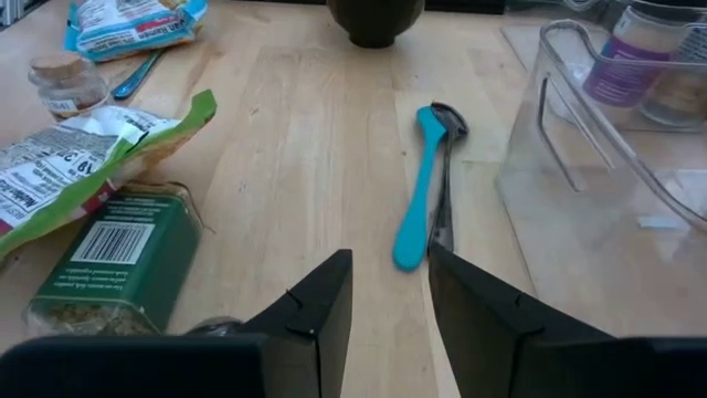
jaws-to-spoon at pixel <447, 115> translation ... right by 6.9 centimeters; up by 1.7 centimeters; forward by 21.9 centimeters
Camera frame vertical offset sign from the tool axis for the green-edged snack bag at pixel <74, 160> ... up
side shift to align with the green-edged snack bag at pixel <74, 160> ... left by 14.1 centimeters
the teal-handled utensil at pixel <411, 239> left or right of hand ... right
